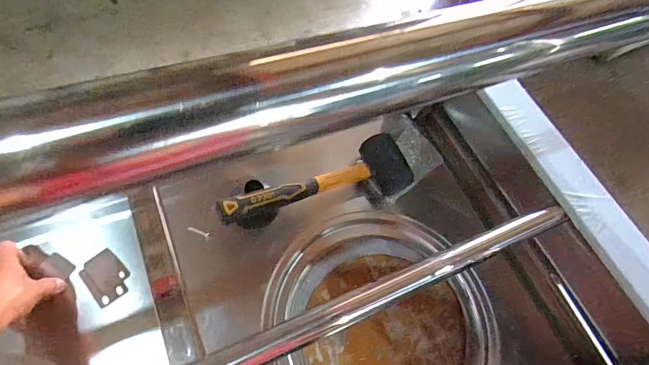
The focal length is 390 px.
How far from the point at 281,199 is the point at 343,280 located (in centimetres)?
17.6

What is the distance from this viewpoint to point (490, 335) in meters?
0.601

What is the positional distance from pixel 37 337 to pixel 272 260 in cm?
32.3

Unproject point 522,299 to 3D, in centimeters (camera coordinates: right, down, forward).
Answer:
(35.3, 20.9, 69.6)

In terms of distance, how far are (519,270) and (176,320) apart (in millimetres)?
578

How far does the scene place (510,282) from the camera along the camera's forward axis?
721 mm

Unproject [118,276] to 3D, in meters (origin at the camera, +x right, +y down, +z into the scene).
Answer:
(-0.283, 0.130, 0.537)

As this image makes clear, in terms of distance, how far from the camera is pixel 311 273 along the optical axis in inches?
24.02

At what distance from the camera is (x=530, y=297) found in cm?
68.2

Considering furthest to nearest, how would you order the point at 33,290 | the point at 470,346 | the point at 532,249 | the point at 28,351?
the point at 532,249, the point at 470,346, the point at 28,351, the point at 33,290

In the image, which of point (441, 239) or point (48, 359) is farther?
point (441, 239)

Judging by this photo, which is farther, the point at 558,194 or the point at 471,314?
the point at 471,314

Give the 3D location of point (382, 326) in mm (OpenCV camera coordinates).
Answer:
(90, 222, 604)

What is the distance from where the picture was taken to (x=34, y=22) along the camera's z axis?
6.259 ft

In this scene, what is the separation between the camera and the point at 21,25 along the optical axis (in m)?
1.909

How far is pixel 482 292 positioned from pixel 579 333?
0.152 meters

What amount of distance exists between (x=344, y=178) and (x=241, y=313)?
0.247 metres

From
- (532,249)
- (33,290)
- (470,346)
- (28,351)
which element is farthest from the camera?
(532,249)

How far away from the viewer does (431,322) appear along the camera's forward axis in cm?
61.8

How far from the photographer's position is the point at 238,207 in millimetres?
524

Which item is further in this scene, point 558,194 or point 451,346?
point 451,346

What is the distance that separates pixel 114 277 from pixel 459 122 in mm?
679

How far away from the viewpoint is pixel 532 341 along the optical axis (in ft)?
2.232
